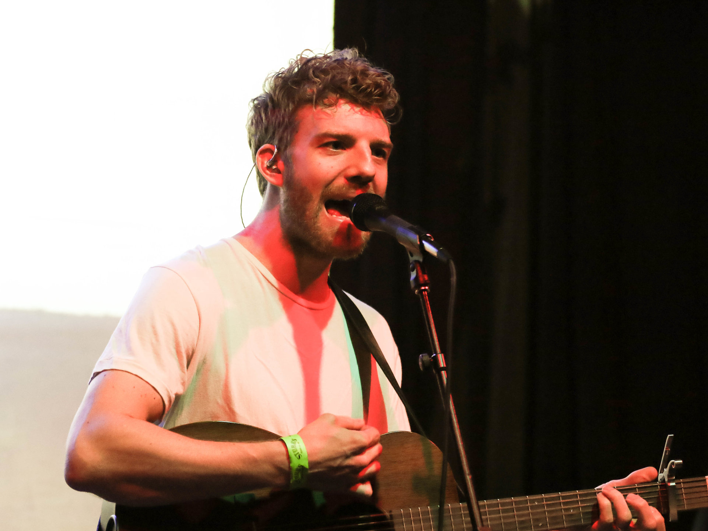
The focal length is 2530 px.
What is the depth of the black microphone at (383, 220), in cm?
331.1
